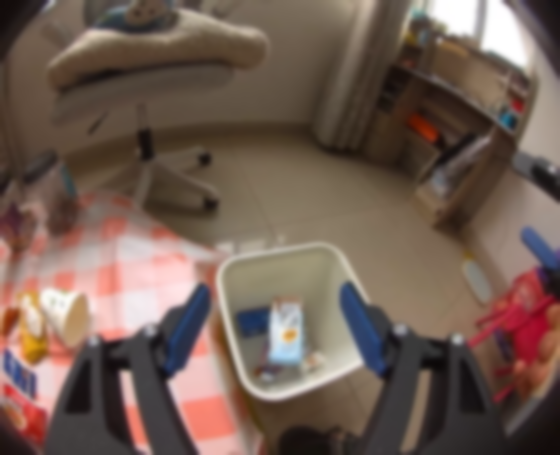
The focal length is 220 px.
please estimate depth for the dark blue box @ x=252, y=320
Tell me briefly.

Around 0.476 metres.

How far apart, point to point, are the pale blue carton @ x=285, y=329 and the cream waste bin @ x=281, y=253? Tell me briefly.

It's about 0.130 metres.

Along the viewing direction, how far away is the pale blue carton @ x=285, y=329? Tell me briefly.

Around 0.329 metres.

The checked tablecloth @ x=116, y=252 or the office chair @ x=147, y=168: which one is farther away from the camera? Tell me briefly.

It's the office chair.

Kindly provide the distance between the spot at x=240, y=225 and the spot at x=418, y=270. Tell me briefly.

~0.760 metres

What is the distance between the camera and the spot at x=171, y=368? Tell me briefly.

Depth: 0.059 metres.

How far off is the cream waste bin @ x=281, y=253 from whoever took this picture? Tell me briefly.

Estimated at 0.369 metres.

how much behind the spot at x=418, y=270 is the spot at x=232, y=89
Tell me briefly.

Depth difference is 0.246 metres.

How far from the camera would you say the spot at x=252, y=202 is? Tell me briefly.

I'd say 0.842 metres.

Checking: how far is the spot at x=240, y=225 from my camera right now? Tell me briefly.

The spot at x=240, y=225 sits about 0.757 metres away.

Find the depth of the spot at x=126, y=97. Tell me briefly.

The depth is 0.291 metres.

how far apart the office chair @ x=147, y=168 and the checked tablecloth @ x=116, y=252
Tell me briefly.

approx 0.481 metres

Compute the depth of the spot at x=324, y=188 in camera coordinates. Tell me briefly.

It's roughly 1.009 metres from the lens.

